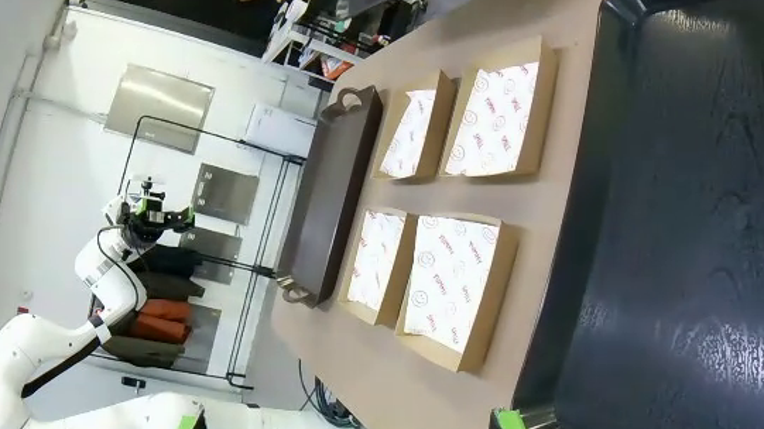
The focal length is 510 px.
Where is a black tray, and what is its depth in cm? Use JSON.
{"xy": [300, 258], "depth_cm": 103.6}
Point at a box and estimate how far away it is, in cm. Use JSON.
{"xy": [500, 115], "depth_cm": 49.7}
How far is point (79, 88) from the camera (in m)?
3.550
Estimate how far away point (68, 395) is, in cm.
376.5
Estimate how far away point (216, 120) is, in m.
3.984
